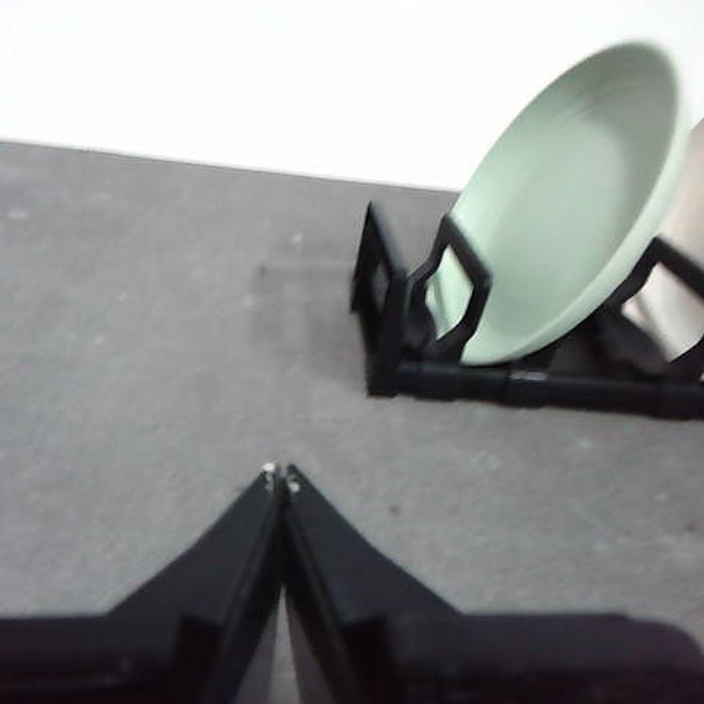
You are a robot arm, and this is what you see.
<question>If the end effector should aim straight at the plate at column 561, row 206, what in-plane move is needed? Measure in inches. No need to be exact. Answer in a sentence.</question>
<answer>Correction is 7 in to the right and 1 in up.</answer>
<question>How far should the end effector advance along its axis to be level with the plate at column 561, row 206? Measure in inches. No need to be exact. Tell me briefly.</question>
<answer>12 in along the approach axis.</answer>
